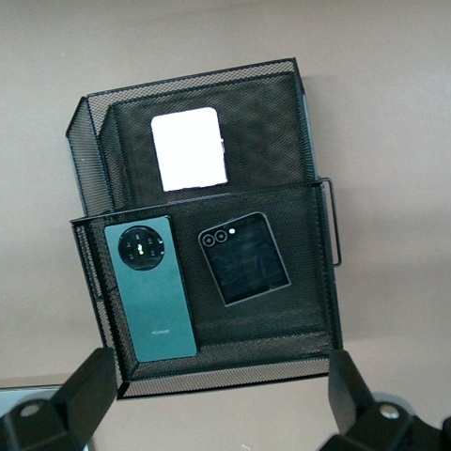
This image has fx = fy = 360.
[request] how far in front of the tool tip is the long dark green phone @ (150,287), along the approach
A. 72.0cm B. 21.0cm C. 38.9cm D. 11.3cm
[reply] B
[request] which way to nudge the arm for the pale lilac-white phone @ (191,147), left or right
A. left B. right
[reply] A
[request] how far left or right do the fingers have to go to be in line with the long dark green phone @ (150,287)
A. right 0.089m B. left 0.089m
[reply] B
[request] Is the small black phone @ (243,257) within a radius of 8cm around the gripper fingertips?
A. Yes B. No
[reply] B
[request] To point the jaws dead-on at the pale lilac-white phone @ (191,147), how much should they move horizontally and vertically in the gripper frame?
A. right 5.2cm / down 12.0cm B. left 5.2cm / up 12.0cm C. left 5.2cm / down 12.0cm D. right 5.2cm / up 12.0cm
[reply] B
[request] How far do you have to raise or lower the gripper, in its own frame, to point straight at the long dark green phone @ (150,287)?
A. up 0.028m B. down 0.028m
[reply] B
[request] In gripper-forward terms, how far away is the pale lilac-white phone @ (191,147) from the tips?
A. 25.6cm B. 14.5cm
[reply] A
